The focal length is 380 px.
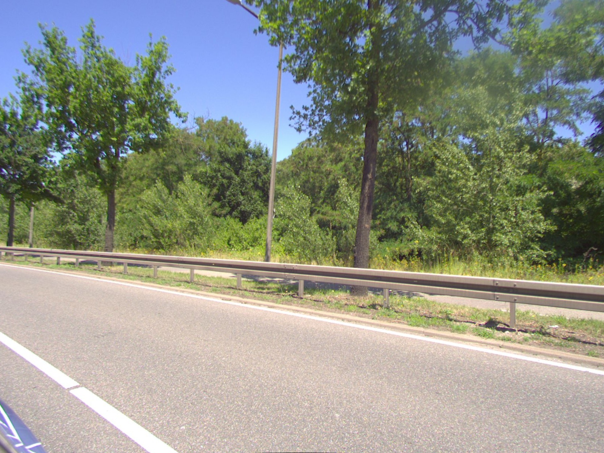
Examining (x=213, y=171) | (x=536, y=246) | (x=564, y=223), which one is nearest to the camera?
(x=536, y=246)

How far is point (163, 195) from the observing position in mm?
27452

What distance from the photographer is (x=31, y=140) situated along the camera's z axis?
2239 centimetres

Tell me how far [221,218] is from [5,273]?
19227 mm

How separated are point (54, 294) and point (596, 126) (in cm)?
2086

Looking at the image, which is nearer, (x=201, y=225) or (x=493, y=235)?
(x=493, y=235)

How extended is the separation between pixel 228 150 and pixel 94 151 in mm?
20923

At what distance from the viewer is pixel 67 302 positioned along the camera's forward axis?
8.06 metres

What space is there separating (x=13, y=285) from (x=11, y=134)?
631 inches

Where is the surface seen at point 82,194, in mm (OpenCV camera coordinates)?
(-17182, -2465, 29439)

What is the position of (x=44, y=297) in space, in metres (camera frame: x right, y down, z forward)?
(-5.92, 1.58, 8.66)

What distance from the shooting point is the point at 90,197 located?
97.2ft

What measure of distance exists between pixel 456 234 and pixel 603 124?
8708 millimetres

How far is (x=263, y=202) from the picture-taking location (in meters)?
35.9

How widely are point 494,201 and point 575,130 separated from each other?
10.8m

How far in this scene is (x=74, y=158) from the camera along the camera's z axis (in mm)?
14482

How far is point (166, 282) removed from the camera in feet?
34.0

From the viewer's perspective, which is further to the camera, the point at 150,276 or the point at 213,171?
the point at 213,171

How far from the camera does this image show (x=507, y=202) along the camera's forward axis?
13321 millimetres

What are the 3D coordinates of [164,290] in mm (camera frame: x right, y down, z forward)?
(-3477, 1567, 9545)

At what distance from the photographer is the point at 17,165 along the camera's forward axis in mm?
21829

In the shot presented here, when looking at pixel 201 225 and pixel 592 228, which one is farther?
pixel 201 225

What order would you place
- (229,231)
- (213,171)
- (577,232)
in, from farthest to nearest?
1. (213,171)
2. (229,231)
3. (577,232)
